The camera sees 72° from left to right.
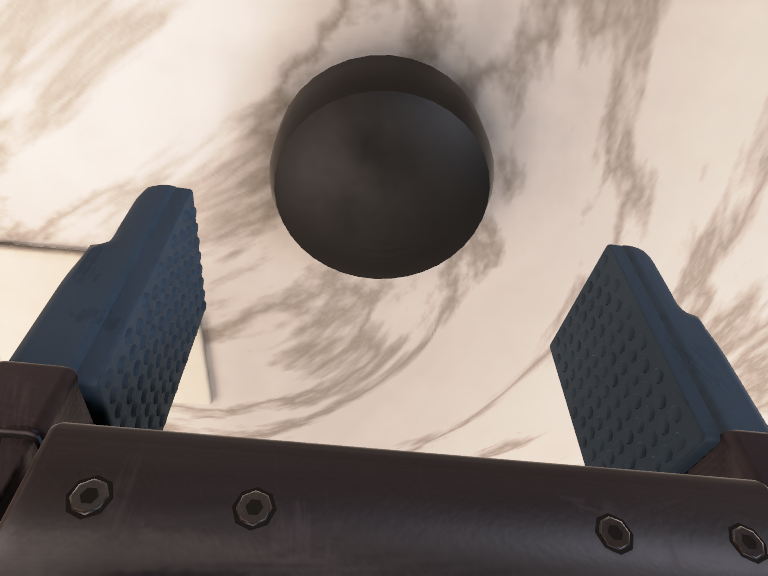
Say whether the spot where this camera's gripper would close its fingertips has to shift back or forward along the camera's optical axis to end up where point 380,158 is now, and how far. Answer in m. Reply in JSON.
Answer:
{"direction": "forward", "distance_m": 0.045}

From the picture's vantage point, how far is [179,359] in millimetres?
118

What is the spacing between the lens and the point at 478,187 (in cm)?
19.1

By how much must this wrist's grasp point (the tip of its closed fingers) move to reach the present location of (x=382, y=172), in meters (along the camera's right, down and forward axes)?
(-0.003, -0.037, 0.049)

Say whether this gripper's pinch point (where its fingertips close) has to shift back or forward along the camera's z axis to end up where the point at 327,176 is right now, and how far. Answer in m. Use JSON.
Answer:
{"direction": "forward", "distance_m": 0.049}

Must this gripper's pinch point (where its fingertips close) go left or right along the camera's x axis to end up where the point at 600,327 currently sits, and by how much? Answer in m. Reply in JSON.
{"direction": "right", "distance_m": 0.047}

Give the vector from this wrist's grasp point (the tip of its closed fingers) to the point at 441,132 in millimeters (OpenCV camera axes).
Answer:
(17, -50, 44)

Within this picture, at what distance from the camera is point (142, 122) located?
20.2cm

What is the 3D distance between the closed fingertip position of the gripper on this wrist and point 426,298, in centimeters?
13.6

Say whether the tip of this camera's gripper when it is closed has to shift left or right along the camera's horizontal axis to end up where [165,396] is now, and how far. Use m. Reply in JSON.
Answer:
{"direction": "left", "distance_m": 0.049}

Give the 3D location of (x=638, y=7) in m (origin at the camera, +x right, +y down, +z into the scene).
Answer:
(0.087, -0.095, 0.178)

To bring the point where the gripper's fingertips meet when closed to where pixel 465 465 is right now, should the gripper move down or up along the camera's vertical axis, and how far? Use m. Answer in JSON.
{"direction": "down", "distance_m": 0.026}

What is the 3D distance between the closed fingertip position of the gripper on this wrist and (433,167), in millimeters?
63

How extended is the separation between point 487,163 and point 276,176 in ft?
0.250

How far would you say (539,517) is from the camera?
6.4 centimetres

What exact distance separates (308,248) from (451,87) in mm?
81

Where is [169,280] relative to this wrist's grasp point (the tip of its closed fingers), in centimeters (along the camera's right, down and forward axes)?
(-4.5, 0.1, -2.7)

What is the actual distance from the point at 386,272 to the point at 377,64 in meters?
0.079

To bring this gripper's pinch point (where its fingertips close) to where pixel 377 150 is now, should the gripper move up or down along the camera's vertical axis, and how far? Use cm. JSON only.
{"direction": "up", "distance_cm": 4.3}

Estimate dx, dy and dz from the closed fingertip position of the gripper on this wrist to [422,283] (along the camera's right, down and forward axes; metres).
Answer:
(0.016, 0.000, 0.127)
